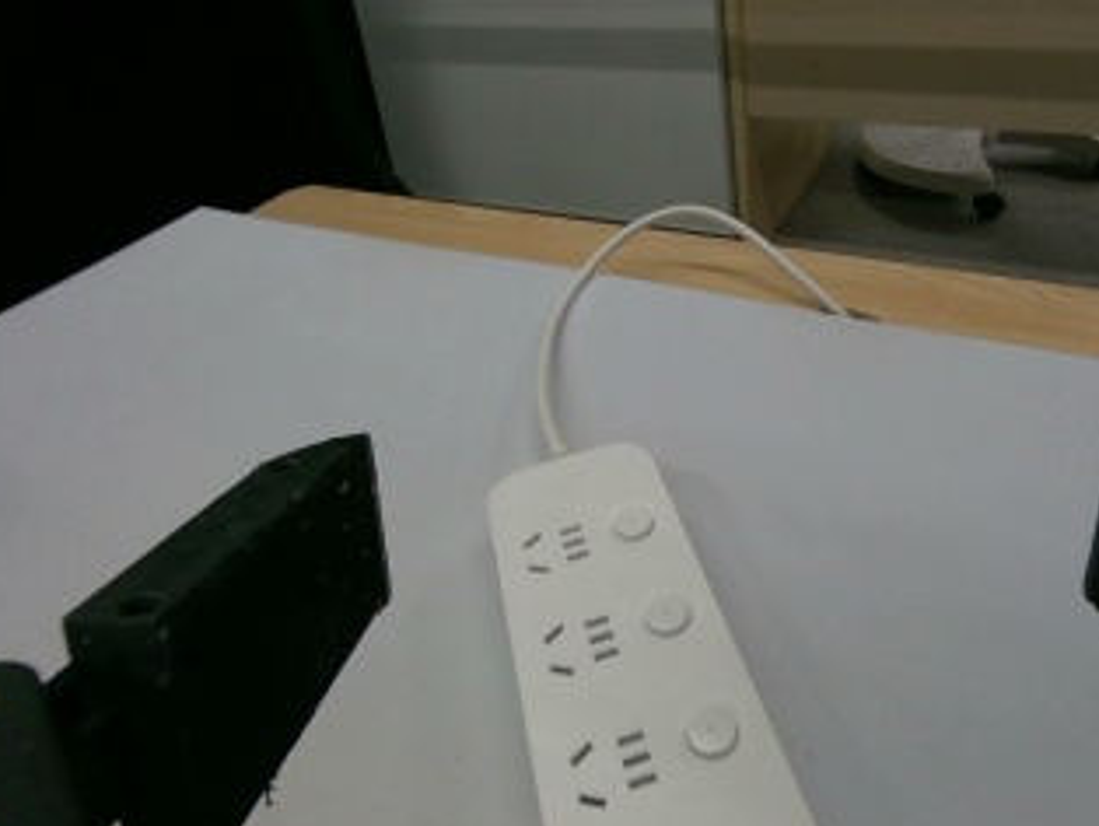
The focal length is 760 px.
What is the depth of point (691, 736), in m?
0.212
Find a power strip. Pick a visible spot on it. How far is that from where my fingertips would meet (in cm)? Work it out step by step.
Where the fingertips would meet: pixel (723, 464), depth ≈ 11.2 cm
Power strip: pixel (656, 754), depth ≈ 21.0 cm
Ahead = object depth − fingertip depth = 21.0 − 11.2 = 9.8 cm
Right of the fingertips ≈ -1.1 cm
Down from the fingertips ≈ 8.6 cm
Distance = √(ahead² + right² + down²) = √(9.8² + (-1.1)² + 8.6²) = 13.1 cm
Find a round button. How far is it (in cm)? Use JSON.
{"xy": [712, 722], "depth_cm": 21.4}
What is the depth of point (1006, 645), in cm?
25.6
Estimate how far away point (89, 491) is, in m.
0.376
